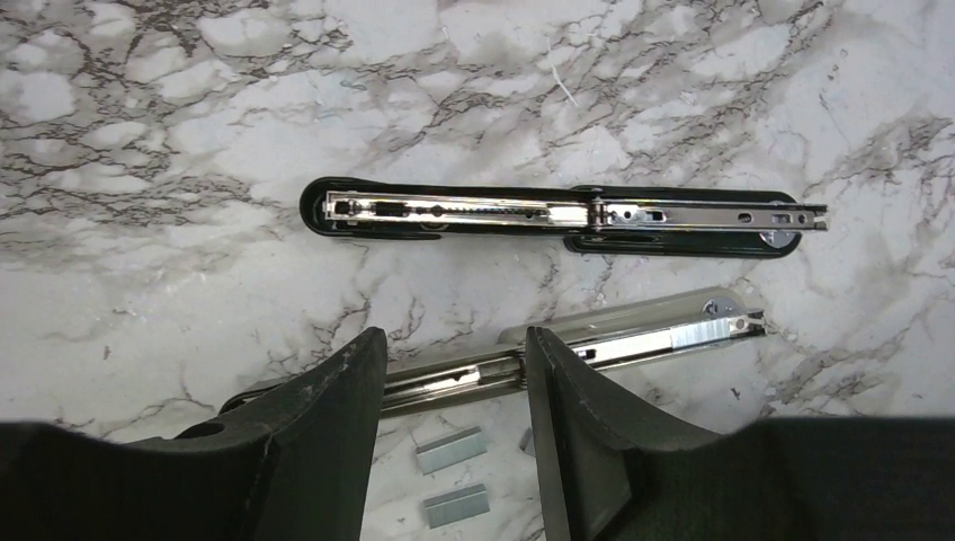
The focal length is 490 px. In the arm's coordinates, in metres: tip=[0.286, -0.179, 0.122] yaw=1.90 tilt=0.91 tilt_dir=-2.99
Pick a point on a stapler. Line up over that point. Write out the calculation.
Stapler: at (563, 212)
Where the gripper would land: (420, 315)
Error right in the picture ≈ 0.068 m
Error up in the picture ≈ 0.052 m
Picture right, in the arm's axes = (cos(yaw), sin(yaw)) = (cos(1.90), sin(1.90)) = (-0.323, 0.946)
Picture up, in the arm's axes = (-sin(yaw), cos(yaw)) = (-0.946, -0.323)
Move = error right · picture right + error up · picture up = 0.068 · (-0.323, 0.946) + 0.052 · (-0.946, -0.323) = (-0.071, 0.048) m
Target = tip + move = (0.286, -0.179) + (-0.071, 0.048) = (0.215, -0.131) m
Length of the move = √((-0.071)² + 0.048²) = 0.086 m
Lined up before moving (within 0.02 m)? 0.086 ≥ 0.02, so no
